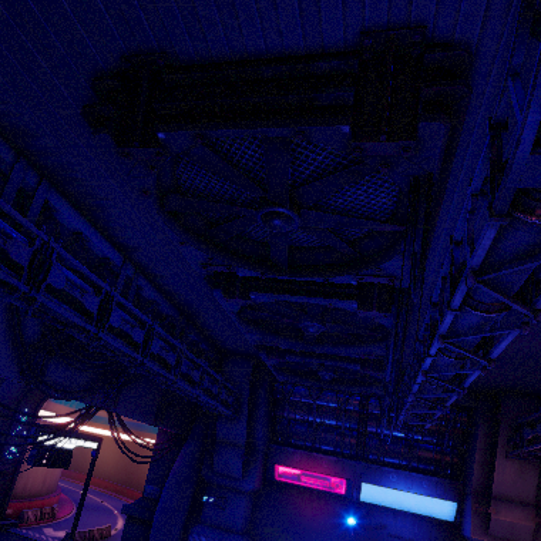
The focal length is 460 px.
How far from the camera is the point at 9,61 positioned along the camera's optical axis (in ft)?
24.0

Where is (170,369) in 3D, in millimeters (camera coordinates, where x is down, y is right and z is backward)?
(3532, -3598, -15610)

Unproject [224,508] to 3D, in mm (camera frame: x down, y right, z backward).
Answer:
(12327, -2451, -22631)

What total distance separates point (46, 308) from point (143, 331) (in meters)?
3.80

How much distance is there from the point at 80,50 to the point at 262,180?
11.5ft

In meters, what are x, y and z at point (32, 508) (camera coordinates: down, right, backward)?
(19.94, -19.92, -34.92)

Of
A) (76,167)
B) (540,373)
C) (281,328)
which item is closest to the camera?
(76,167)

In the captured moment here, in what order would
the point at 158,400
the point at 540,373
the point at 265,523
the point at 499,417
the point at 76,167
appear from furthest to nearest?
1. the point at 265,523
2. the point at 158,400
3. the point at 499,417
4. the point at 540,373
5. the point at 76,167

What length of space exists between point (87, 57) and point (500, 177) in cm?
607

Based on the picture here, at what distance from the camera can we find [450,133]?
20.3 feet

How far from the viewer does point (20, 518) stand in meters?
31.7

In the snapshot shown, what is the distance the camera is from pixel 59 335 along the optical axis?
13.3 m

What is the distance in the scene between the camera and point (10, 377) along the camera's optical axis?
12.7m

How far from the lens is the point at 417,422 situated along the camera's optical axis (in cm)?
1618

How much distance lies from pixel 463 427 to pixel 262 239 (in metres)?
17.8

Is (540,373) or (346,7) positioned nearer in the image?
(346,7)

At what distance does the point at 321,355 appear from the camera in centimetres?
1714

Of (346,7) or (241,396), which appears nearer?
(346,7)

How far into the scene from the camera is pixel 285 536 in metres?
24.3

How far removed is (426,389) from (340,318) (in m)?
2.89

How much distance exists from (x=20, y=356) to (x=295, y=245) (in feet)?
27.6

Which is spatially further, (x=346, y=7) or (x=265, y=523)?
(x=265, y=523)

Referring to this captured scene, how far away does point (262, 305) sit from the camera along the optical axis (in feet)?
46.6
